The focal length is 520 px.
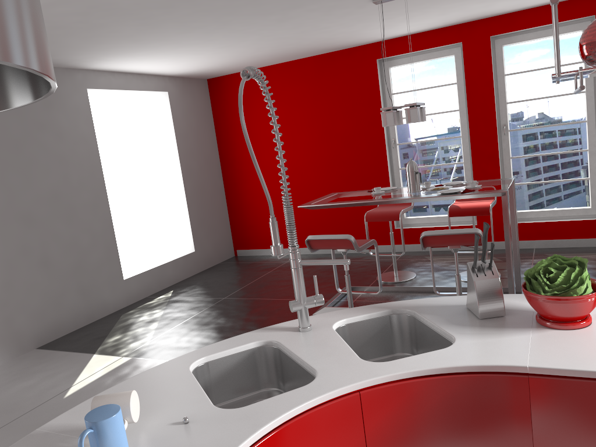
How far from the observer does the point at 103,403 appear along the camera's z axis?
4.23 ft

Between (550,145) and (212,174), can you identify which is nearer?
(550,145)

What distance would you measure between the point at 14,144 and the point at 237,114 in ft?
10.5

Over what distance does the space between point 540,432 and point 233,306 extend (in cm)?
408

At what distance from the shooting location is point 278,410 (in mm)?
1323

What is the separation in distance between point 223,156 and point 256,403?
20.9ft

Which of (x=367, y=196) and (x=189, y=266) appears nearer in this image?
(x=367, y=196)

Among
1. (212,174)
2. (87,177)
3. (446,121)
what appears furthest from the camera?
(212,174)

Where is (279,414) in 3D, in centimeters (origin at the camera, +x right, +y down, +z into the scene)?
(-5, 48, 131)

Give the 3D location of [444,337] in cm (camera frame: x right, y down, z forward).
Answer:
(48, 37, 169)

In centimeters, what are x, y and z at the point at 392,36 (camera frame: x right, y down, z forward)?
(110, -217, 602)

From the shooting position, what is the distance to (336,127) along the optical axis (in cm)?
665

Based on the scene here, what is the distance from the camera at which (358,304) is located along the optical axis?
4776 mm

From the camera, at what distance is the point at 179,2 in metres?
3.56

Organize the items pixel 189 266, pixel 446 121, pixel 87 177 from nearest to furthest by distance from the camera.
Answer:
pixel 87 177 < pixel 446 121 < pixel 189 266

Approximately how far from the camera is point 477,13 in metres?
5.35

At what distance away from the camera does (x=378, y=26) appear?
530cm

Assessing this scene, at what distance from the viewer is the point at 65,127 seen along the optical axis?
5.19 metres

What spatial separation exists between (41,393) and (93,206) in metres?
2.21

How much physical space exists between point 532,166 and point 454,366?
5052mm

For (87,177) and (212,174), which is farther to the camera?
(212,174)

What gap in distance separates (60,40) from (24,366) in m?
2.72

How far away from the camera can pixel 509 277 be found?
12.8ft
